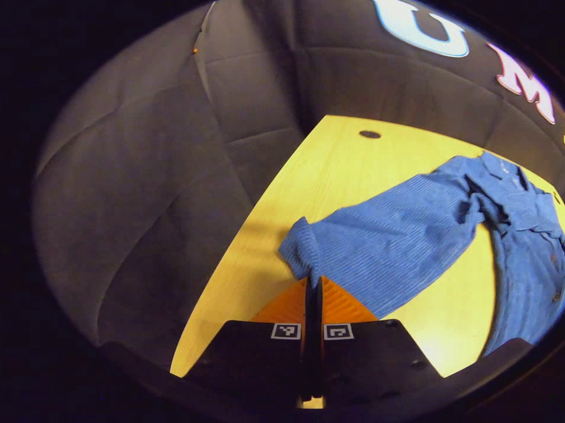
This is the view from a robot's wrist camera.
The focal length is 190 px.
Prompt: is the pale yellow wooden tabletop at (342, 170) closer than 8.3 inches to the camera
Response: no

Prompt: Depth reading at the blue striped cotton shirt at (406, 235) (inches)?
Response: around 6.7 inches

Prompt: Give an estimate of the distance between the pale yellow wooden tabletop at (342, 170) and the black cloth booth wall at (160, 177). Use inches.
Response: around 16.7 inches

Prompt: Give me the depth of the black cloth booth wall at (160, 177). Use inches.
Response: around 15.7 inches

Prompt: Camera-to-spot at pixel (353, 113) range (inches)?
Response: around 19.1 inches

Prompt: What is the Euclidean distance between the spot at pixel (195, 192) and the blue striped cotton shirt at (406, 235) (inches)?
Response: around 21.0 inches

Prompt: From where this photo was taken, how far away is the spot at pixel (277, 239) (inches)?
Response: around 8.2 inches

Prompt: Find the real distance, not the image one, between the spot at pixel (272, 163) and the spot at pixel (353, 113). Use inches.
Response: around 14.2 inches

